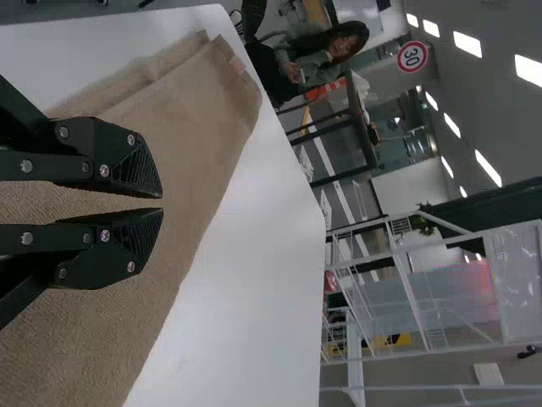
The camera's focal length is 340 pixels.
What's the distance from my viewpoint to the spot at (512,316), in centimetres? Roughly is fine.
Approximately 148cm.

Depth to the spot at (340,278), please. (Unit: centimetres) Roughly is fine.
Approximately 166cm.

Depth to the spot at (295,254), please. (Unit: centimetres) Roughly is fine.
Approximately 64cm.

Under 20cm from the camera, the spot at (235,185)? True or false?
False.

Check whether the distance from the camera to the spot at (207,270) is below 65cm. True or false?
True.

